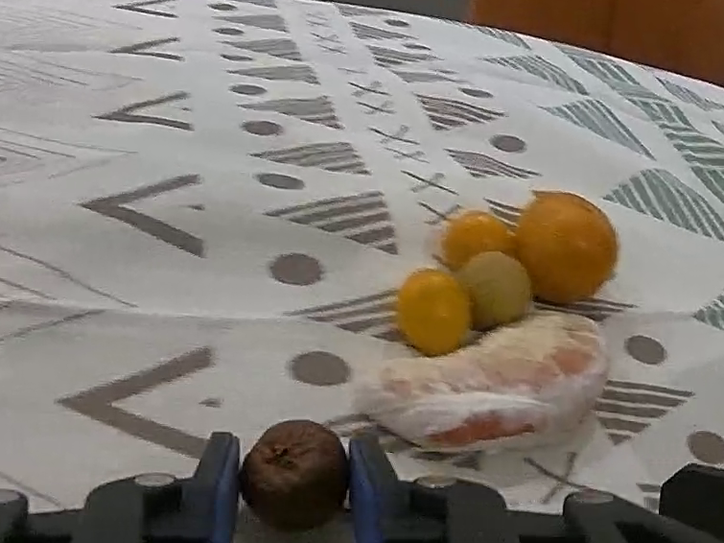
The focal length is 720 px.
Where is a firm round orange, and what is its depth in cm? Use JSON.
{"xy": [568, 247], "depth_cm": 24.0}
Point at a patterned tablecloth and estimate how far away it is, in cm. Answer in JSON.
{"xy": [19, 217], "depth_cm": 23.8}
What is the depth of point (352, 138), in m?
0.324
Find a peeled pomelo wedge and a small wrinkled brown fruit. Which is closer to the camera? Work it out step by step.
Peeled pomelo wedge: pixel (484, 394), depth: about 19.0 cm
Small wrinkled brown fruit: pixel (294, 473), depth: about 13.3 cm
Depths: 13.3 < 19.0
Closer to the camera: small wrinkled brown fruit
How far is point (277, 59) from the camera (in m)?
0.397
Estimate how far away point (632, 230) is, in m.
0.309
